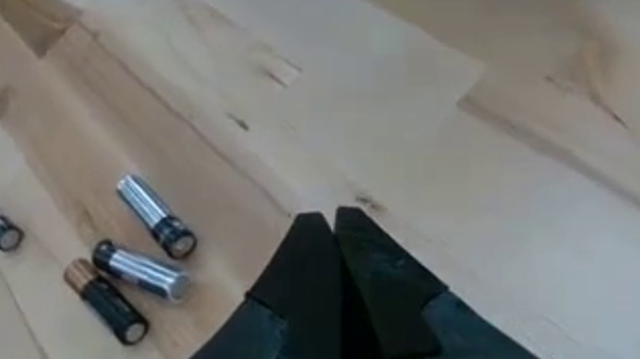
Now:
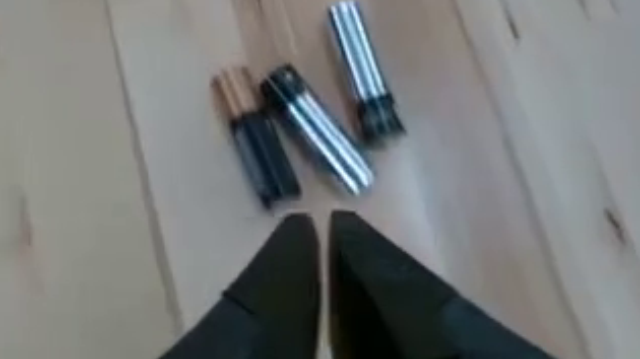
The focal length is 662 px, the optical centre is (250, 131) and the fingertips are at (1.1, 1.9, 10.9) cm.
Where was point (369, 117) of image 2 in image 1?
[161, 238]
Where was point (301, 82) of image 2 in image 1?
[114, 244]
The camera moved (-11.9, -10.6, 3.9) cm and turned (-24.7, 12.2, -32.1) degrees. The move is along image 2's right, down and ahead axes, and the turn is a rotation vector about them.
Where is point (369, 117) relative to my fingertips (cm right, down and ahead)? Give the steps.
In image 1: (161, 238)
Lens distortion: small
With the camera's turn undone = (161, 238) rotated by (24.7, -12.2, 32.1) degrees = (45, -155)
Parallax in x = 45 - 369 = -324 px
Pixels from centre = 45 - 250 = -205 px
Depth = (focal length * move right - pixels from centre * move ahead) / parallax = (662 * (-11.9) - (-205) * 3.9) / (-324) = (-7877.8 - (-799.5)) / (-324) = -7078.3 / (-324) = 21.8 cm
Right of the camera = (x - centre x) * depth / focal length = (369 - 250) * 21.8 / 662 = 3.9 cm
Down from the camera = (y - centre y) * depth / focal length = (117 - 131) * 21.8 / 662 = -0.5 cm
Offset = (right, down, depth) - fingertips = (3.9, -0.5, 21.8) - (1.1, 1.9, 10.9) = (2.8, -2.4, 10.9) cm
Would the fingertips close on that exact spot? no
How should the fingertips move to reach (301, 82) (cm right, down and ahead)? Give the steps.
In image 1: (114, 244)
Lens distortion: small
With the camera's turn undone = (114, 244) rotated by (24.7, -12.2, 32.1) degrees = (-7, -181)
Parallax in x = -7 - 301 = -308 px
Pixels from centre = -7 - 250 = -257 px
Depth = (focal length * move right - pixels from centre * move ahead) / parallax = (662 * (-11.9) - (-257) * 3.9) / (-308) = (-7877.8 - (-1002.3)) / (-308) = -6875.5 / (-308) = 22.3 cm
Right of the camera = (x - centre x) * depth / focal length = (301 - 250) * 22.3 / 662 = 1.7 cm
Down from the camera = (y - centre y) * depth / focal length = (82 - 131) * 22.3 / 662 = -1.7 cm
Offset = (right, down, depth) - fingertips = (1.7, -1.7, 22.3) - (1.1, 1.9, 10.9) = (0.6, -3.6, 11.4) cm
Would the fingertips close on that exact spot? no
